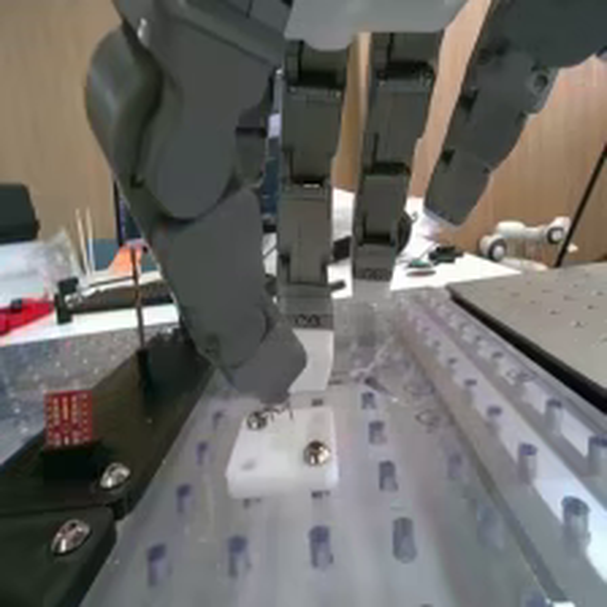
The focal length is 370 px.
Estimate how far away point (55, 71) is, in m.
2.552
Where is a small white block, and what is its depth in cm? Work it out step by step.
Location: (269, 459)
Endpoints: (232, 458), (334, 446)
Size in the image = √((334 − 232)² + (458 − 446)²) = 103 px
Real size ≈ 3.8 cm
Distance = focal length × real size / size in the image = 370 × 3.8 / 103 = 13.7 cm
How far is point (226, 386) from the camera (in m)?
0.216
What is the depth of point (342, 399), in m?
0.184
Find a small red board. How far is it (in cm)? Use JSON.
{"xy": [69, 413], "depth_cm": 15.1}
